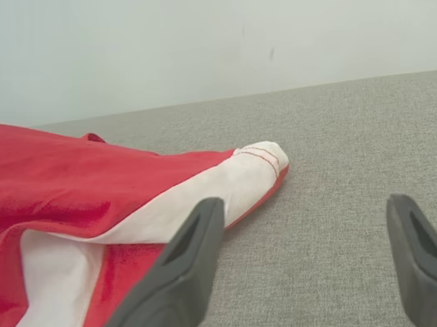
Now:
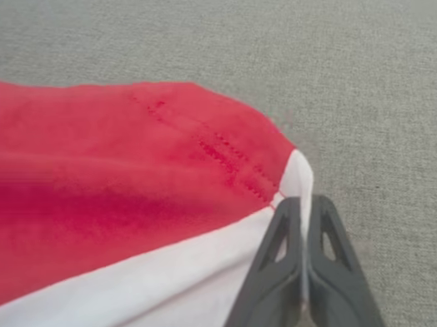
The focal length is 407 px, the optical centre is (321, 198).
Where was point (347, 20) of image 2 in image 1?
[421, 108]
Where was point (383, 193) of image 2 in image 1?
out of view
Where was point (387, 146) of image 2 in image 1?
out of view
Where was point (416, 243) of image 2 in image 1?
out of view
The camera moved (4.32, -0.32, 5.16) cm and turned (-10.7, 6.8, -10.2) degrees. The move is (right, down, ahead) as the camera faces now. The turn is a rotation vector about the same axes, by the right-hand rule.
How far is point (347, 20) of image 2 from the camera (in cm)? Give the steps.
Match in image 1: (421, 108)
Lens distortion: small
Corrected for the turn = (421, 108) rotated by (10.7, -6.8, 10.2) degrees = (397, 44)
Parallax in x = 397 - 347 = 50 px
Pixels from centre = 397 - 321 = 76 px
Depth = (focal length * move right - pixels from centre * move ahead) / parallax = (407 * 4.32 - 76 * 5.16) / 50 = (1758.24 - 392.16) / 50 = 1366.08 / 50 = 27.3 cm
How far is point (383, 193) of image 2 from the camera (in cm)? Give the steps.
Match in image 1: out of view, so can't triangulate
Depth ≈ 16.6 cm
